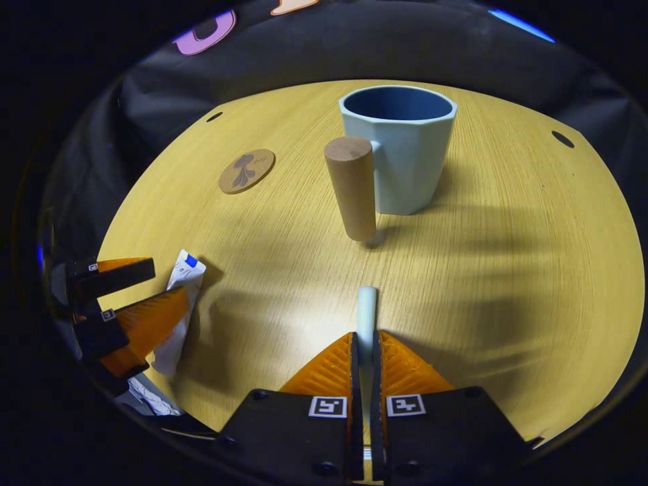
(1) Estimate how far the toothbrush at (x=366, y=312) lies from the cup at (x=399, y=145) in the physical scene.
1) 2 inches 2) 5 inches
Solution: 2) 5 inches
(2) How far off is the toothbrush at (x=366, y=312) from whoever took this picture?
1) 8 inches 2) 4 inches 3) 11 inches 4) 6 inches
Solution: 4) 6 inches
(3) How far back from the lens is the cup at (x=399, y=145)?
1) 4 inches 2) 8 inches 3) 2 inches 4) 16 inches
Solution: 1) 4 inches
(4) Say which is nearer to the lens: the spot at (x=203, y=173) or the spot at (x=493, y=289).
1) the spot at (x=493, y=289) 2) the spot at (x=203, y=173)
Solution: 1) the spot at (x=493, y=289)
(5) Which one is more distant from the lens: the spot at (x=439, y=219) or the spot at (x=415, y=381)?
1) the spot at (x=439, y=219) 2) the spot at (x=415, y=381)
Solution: 1) the spot at (x=439, y=219)
